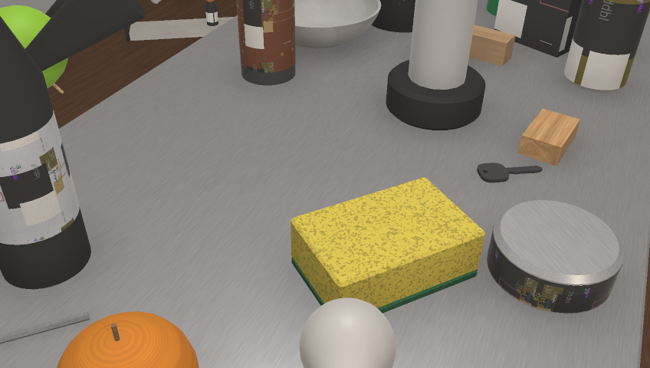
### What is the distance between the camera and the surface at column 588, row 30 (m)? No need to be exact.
0.64 meters

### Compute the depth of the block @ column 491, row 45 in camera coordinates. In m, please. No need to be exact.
0.71 meters

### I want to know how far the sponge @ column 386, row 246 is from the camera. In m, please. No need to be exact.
0.41 meters

